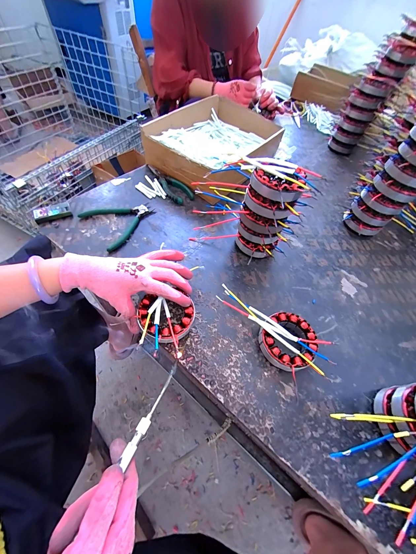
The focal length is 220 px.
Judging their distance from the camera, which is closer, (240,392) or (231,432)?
(240,392)

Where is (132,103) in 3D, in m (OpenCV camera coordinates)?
(-0.380, -0.878, 1.109)

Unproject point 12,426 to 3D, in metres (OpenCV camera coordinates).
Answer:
(-0.271, 0.208, 0.305)

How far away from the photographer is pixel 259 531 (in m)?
0.62

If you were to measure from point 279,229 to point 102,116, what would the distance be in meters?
1.39

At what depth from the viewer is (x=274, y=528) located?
0.62m

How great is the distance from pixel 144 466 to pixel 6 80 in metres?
1.79

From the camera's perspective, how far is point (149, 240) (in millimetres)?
450

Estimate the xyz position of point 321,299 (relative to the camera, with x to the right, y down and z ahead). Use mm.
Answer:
(217, 43, 419)

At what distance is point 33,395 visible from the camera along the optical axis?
1.046 feet

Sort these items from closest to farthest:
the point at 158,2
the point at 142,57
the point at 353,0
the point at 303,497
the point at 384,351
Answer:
the point at 384,351 < the point at 303,497 < the point at 158,2 < the point at 142,57 < the point at 353,0

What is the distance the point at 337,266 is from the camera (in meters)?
0.47

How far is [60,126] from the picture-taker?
1385mm

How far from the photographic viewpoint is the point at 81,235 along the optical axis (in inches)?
17.21

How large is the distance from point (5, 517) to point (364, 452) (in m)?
0.45

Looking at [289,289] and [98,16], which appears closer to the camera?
[289,289]

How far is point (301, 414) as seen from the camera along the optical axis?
30.9cm

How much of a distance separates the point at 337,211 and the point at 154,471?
90.7 centimetres

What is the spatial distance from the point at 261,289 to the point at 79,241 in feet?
1.20

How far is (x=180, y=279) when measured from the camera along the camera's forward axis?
0.34 metres

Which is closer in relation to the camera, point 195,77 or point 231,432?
point 231,432

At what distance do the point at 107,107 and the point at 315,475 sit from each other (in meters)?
1.63

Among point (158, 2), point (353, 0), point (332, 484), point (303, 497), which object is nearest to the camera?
point (332, 484)
